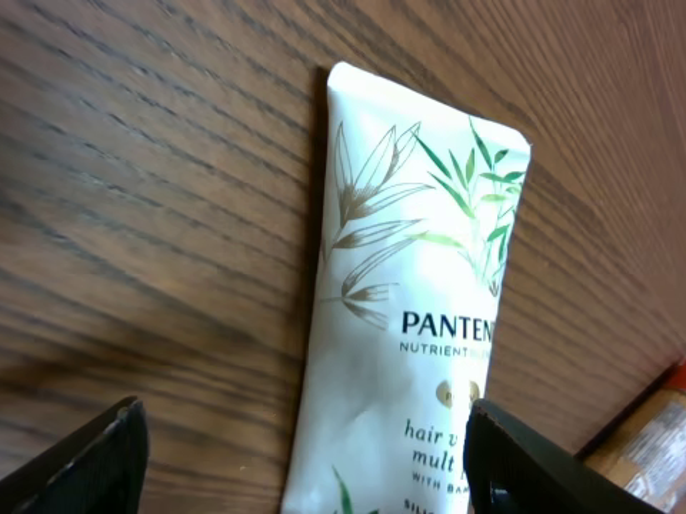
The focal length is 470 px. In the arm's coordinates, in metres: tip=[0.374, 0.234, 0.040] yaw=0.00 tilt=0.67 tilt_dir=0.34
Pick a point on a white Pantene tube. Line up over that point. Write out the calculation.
White Pantene tube: pixel (428, 164)
Spot straight below the gripper: (210, 351)
Error right in the image ≈ 0.057 m
Error up in the image ≈ 0.051 m
Image right, in the arm's axes = (cos(yaw), sin(yaw)) = (cos(0.00), sin(0.00)) = (1.000, 0.000)
Image up, in the arm's axes = (-sin(yaw), cos(yaw)) = (0.000, 1.000)
Move = error right · image right + error up · image up = 0.057 · (1.000, 0.000) + 0.051 · (0.000, 1.000) = (0.057, 0.051) m
New position = tip + move = (0.374, 0.234) + (0.057, 0.051) = (0.431, 0.285) m
Length of the move = √(0.057² + 0.051²) = 0.076 m
Lined up already (within 0.02 m)? 0.076 ≥ 0.02, so no
